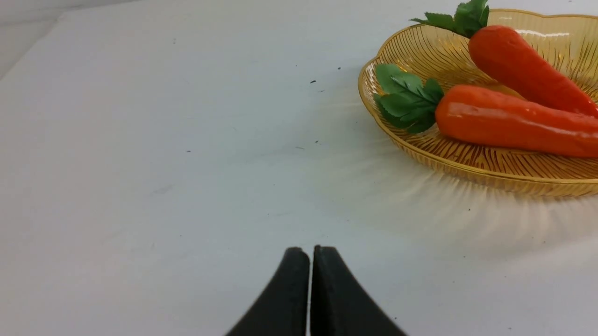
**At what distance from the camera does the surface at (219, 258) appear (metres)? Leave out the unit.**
0.274

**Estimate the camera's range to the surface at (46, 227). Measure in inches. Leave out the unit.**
12.0

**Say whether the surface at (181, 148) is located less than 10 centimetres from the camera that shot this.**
no

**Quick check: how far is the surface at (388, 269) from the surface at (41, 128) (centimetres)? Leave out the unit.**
34.6

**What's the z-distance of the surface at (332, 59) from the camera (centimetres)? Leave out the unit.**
46.5

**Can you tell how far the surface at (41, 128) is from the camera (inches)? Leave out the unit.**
15.8

